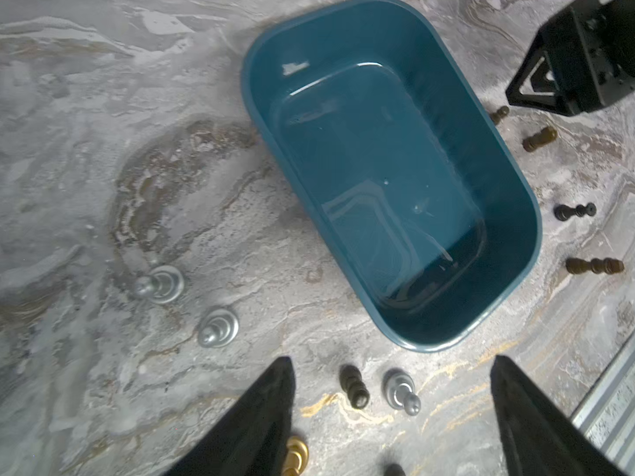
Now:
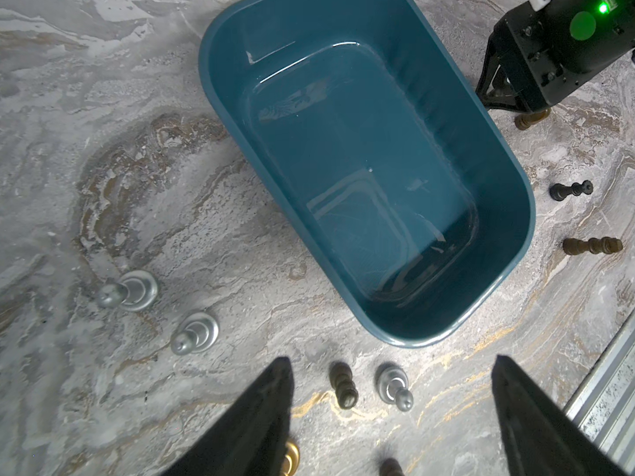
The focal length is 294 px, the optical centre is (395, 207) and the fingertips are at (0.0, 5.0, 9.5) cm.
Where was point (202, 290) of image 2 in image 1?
[224, 287]
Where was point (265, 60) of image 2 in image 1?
[296, 74]
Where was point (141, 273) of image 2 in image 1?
[170, 268]
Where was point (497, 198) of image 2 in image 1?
[505, 214]
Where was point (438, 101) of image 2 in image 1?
[452, 121]
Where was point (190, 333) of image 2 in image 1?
[215, 327]
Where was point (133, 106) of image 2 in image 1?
[171, 112]
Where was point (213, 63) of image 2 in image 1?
[253, 77]
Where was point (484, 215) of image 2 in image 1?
[491, 230]
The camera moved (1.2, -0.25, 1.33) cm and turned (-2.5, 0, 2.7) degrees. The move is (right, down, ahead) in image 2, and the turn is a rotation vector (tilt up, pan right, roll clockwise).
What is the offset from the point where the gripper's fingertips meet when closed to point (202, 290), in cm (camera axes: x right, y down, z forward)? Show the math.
Same point in image 1: (224, 287)
Lens distortion: small
Without the rotation = (224, 287) rotated by (2.5, 0, -2.7) degrees = (230, 281)
Parallax in x = 230 - 202 = 28 px
Pixels from centre = 230 - 395 = -165 px
Depth = (focal length * move right - pixels from centre * move ahead) / parallax = (294 * 1.2 - (-165) * 1.33) / 28 = (352.8 - (-219.45)) / 28 = 572.25 / 28 = 20.4 cm
Right of the camera ≈ -13.4 cm
Down from the camera ≈ 5.4 cm
From the fingertips = (right, down, depth) - fingertips = (-13.4, 5.4, 20.4) - (0.0, 5.0, 9.5) = (-13.4, 0.4, 10.9) cm
Between the fingers? no
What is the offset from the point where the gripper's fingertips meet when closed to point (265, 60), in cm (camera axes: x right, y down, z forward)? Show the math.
Same point in image 1: (296, 74)
Lens distortion: small
Without the rotation = (296, 74) rotated by (2.5, 0, -2.7) degrees = (287, 63)
Parallax in x = 287 - 265 = 22 px
Pixels from centre = 287 - 395 = -108 px
Depth = (focal length * move right - pixels from centre * move ahead) / parallax = (294 * 1.2 - (-108) * 1.33) / 22 = (352.8 - (-143.64)) / 22 = 496.44 / 22 = 22.6 cm
Right of the camera ≈ -10.0 cm
Down from the camera ≈ -10.6 cm
From the fingertips = (right, down, depth) - fingertips = (-10.0, -10.6, 22.6) - (0.0, 5.0, 9.5) = (-10.0, -15.6, 13.1) cm
Between the fingers? no
